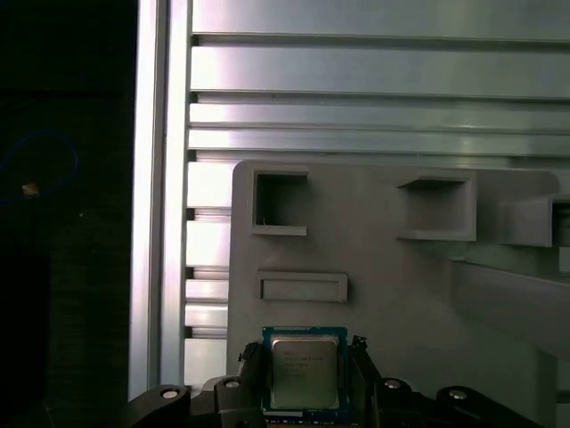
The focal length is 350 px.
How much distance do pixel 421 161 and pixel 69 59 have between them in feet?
4.15

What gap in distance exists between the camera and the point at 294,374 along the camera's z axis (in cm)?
15.0

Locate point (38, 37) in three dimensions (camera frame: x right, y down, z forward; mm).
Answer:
(-789, -585, 1123)

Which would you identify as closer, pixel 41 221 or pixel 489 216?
pixel 489 216

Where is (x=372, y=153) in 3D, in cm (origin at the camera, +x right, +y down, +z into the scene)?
(6.1, -4.4, 24.1)

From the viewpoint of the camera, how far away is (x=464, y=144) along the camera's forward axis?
0.789ft

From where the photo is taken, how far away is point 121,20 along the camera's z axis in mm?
1116

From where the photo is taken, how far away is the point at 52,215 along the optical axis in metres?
1.11

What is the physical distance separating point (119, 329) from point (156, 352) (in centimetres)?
98.6

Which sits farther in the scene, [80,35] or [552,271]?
[80,35]

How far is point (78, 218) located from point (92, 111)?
34.2 cm

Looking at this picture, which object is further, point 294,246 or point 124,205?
point 124,205

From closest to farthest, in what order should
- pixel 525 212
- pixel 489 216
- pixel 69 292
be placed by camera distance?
pixel 525 212 → pixel 489 216 → pixel 69 292

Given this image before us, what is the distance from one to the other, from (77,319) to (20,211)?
390 millimetres

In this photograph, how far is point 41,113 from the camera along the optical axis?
3.664 feet

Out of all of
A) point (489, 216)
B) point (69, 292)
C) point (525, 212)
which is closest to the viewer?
point (525, 212)

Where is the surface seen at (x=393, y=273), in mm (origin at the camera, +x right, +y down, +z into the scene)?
(72, 36, 232)

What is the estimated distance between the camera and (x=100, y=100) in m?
1.11

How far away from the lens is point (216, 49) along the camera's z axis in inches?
9.57

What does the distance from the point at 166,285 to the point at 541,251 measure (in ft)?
0.83

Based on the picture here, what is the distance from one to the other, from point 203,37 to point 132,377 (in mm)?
240

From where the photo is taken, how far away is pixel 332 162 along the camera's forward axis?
0.793 feet

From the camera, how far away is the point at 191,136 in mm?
243
